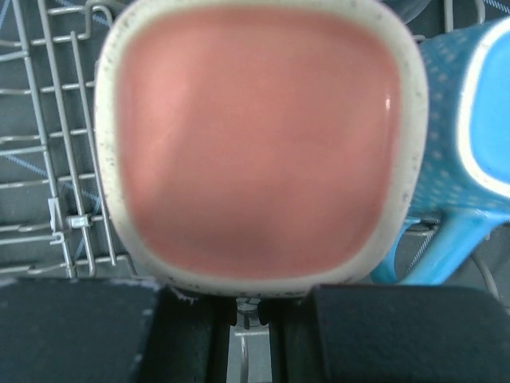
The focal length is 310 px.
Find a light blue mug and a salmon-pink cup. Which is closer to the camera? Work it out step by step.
Light blue mug: pixel (463, 187), depth ~ 8.7 cm
Salmon-pink cup: pixel (260, 124), depth ~ 6.3 cm
Comparison: 6.3 < 8.7
Closer: salmon-pink cup
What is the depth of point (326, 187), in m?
0.07
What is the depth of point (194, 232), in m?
0.07
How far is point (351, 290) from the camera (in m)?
0.03
